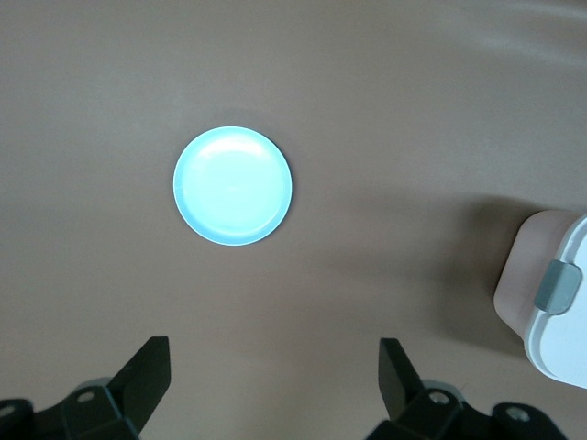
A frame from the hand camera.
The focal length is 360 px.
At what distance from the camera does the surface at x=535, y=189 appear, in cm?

56.3 centimeters

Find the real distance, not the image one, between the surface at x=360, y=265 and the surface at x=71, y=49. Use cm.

56.6 centimeters

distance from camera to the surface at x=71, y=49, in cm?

54.1 centimeters

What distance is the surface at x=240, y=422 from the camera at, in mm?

645 millimeters

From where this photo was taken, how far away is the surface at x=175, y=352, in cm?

62.4 centimeters

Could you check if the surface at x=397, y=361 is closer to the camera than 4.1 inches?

No

